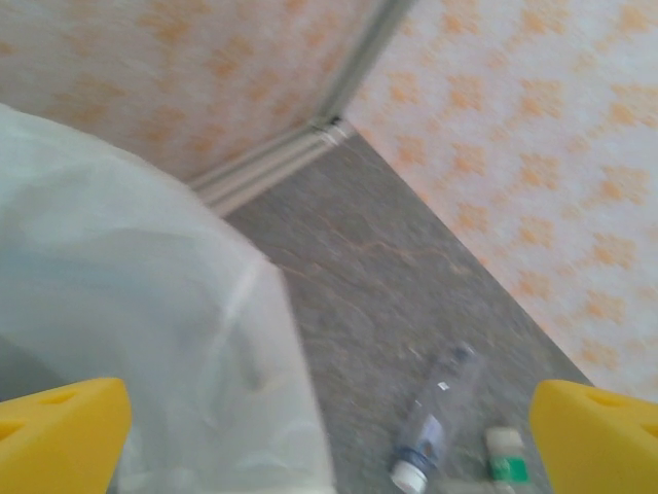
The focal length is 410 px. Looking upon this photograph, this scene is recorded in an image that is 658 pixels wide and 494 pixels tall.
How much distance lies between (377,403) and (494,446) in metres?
0.148

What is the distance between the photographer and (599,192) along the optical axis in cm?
50.0

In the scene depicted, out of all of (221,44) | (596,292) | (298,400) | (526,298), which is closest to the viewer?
(298,400)

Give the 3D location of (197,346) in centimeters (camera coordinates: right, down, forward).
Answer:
(-5.7, 4.4, 18.2)

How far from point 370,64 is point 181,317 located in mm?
529

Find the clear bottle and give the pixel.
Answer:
(432,432)

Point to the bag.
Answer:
(134, 340)

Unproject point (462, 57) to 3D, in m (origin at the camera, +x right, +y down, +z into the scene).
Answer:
(0.179, -0.247, 0.520)

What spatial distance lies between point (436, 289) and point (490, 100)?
0.266 meters

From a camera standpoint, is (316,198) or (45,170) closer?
(45,170)

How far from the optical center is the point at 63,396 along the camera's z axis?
8.1cm

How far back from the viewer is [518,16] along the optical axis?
45.9cm

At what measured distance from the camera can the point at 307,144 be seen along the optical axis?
622 millimetres

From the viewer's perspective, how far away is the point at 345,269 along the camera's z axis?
0.536m

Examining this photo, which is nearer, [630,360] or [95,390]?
[95,390]

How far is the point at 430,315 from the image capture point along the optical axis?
0.560 meters

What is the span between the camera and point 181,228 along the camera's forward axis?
0.160 metres

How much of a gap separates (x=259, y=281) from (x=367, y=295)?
0.384 meters

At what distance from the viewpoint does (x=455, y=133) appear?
1.897 ft
